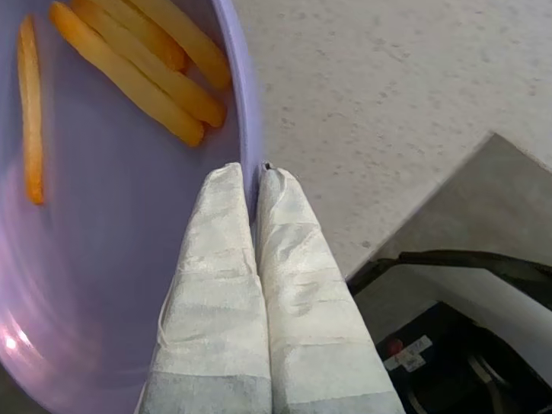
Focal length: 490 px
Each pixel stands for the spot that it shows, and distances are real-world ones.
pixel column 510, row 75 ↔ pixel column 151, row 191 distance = 19.6 centimeters
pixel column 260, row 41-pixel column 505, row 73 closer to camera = pixel column 505, row 73
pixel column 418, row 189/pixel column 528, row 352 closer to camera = pixel column 418, row 189
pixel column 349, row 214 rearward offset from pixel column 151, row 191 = 13.0 centimeters
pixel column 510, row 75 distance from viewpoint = 27.1 centimeters
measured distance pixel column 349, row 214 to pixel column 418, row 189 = 4.3 centimeters
